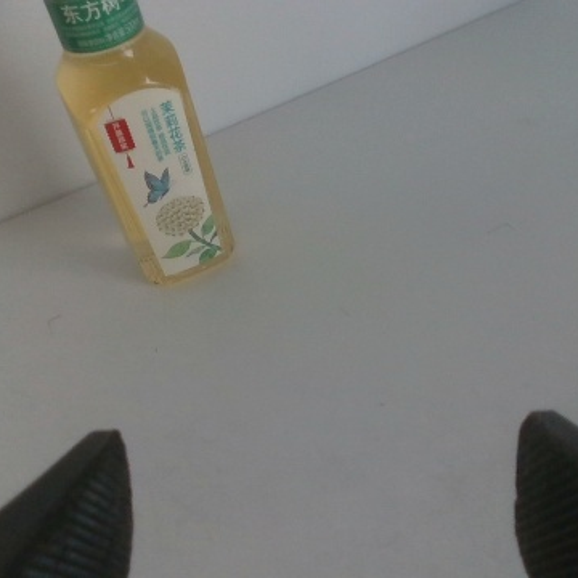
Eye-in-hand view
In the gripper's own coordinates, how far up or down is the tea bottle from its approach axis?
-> Up 0.2 centimetres
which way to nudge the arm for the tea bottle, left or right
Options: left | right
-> left
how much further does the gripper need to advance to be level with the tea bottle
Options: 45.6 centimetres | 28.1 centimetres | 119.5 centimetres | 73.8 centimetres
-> 28.1 centimetres
